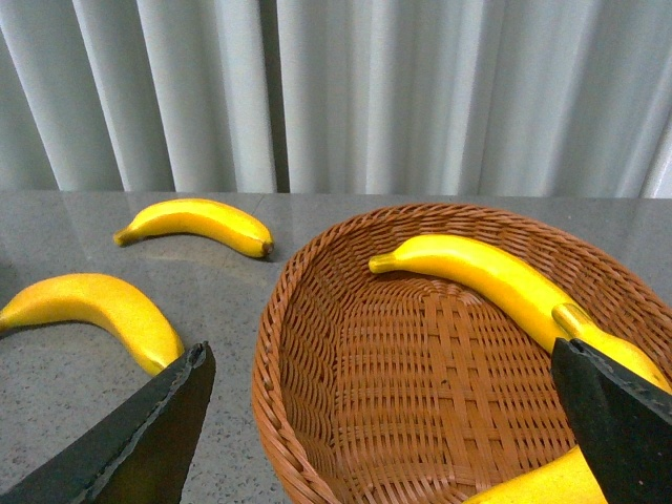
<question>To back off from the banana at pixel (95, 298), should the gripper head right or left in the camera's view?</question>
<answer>right</answer>
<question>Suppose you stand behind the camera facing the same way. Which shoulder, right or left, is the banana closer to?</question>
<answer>left</answer>
